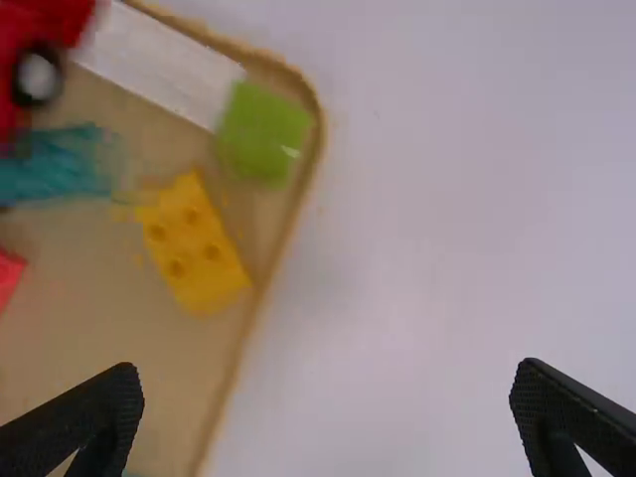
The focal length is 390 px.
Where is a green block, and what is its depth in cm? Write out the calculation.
Location: (261, 133)
Edges: (221, 120), (301, 149)
Size in pixels = √((301 − 221)² + (149 − 120)²) = 85 px
Physical size ≈ 3.5 cm
Distance from the camera = focal length × physical size ÷ size in pixels = 390 × 3.5 ÷ 85 = 16.1 cm
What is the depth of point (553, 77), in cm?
20.2
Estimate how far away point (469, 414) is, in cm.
20.7
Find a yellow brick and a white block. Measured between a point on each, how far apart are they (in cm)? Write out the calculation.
Yellow brick: at (196, 242), depth ≈ 16.3 cm
White block: at (154, 61), depth ≈ 16.5 cm
Difference in the image plane ≈ 8.1 cm
Depth difference = 16.5 − 16.3 = 0.2 cm
Distance = √(difference in the image plane² + depth difference²) = √(8.1² + 0.2²) = 8.1 cm
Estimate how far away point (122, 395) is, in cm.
8.7
